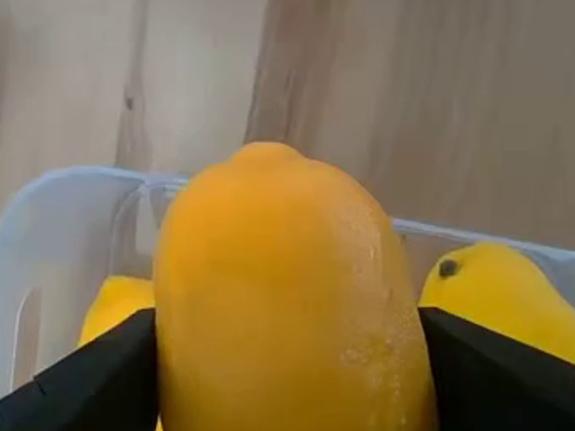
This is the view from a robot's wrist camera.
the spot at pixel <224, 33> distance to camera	7.9 in.
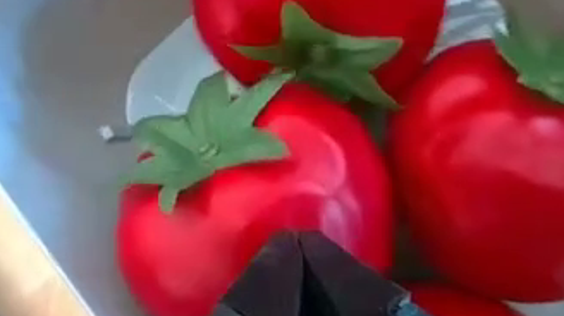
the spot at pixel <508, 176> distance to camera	4.8 in.
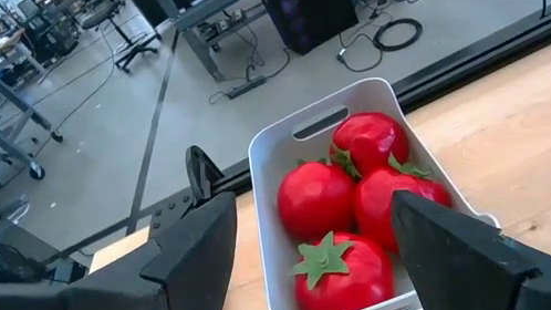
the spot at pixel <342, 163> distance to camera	12.2 in.
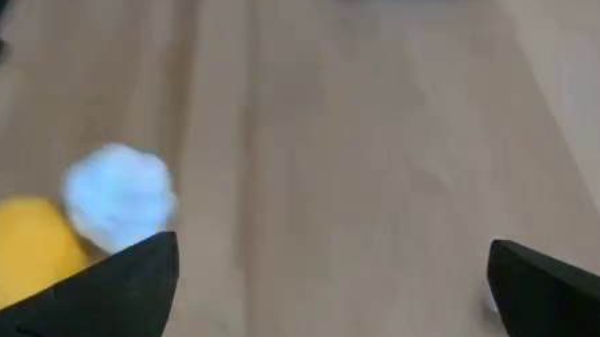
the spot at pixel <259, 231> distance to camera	9.7 in.
